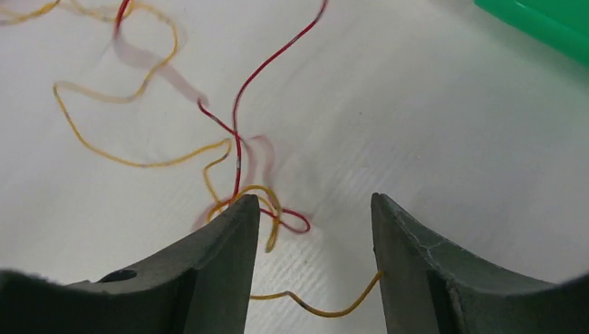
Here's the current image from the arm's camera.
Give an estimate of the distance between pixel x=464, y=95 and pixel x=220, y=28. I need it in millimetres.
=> 140 mm
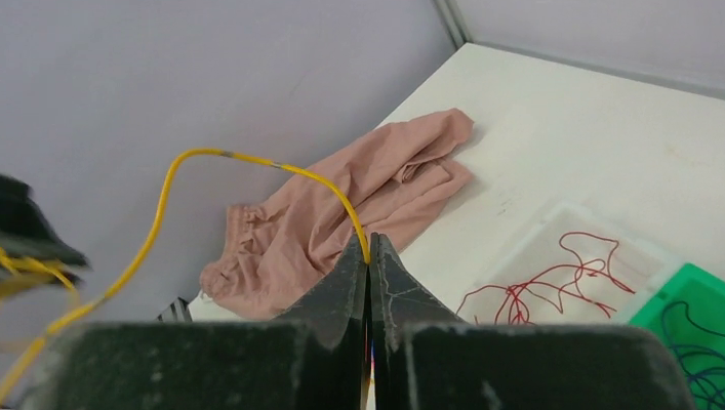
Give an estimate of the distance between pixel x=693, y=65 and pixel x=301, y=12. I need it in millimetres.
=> 547 mm
